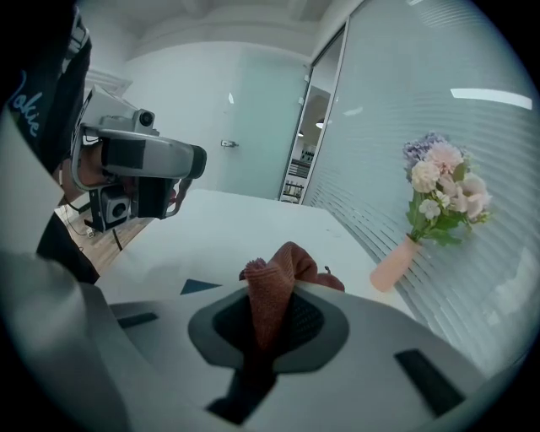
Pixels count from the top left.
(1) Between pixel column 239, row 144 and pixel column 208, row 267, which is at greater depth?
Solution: pixel column 239, row 144
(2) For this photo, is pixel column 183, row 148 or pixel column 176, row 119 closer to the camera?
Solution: pixel column 183, row 148
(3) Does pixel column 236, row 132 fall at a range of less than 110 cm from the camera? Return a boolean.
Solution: false
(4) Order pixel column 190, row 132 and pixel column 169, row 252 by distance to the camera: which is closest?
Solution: pixel column 169, row 252
